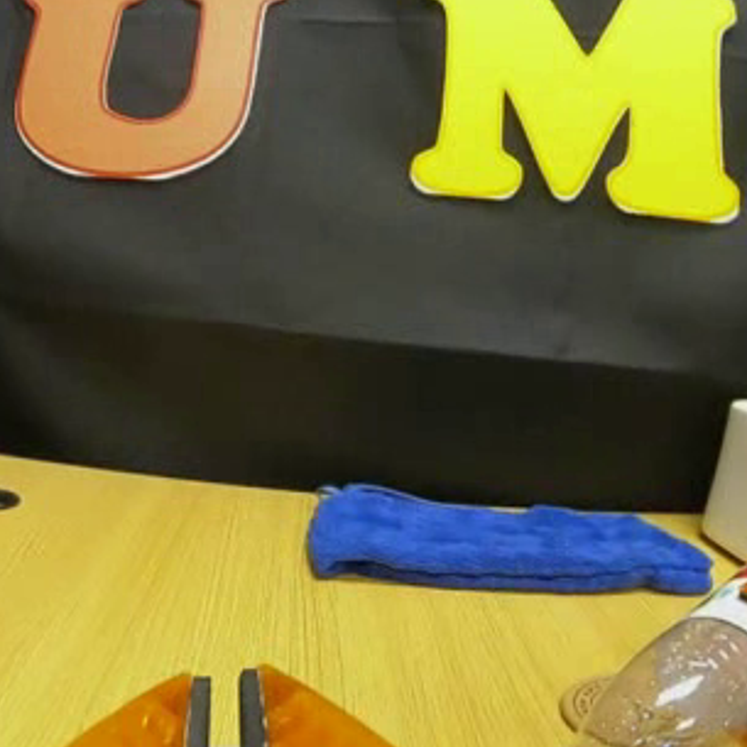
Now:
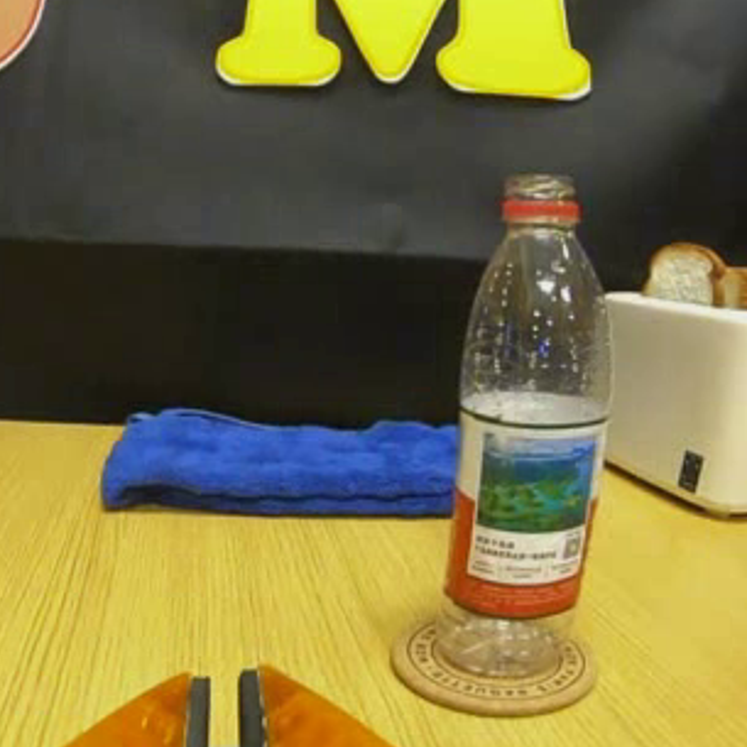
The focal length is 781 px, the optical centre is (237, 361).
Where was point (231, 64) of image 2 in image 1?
[424, 174]
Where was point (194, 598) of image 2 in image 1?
[408, 663]
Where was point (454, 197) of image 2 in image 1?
[615, 310]
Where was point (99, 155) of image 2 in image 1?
[304, 250]
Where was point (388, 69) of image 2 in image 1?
[564, 188]
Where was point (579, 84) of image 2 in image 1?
[729, 209]
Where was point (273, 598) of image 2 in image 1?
[468, 665]
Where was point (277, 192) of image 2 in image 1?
[463, 296]
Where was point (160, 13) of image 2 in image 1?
[358, 116]
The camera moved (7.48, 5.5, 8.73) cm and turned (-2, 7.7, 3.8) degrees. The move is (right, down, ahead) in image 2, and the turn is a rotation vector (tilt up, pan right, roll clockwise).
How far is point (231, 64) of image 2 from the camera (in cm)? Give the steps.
Match in image 1: (424, 174)
Lens distortion: too large to triangulate
Estimated depth ≈ 62.9 cm
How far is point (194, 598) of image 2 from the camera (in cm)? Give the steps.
Match in image 1: (408, 663)
Lens distortion: too large to triangulate
Estimated depth ≈ 35.0 cm
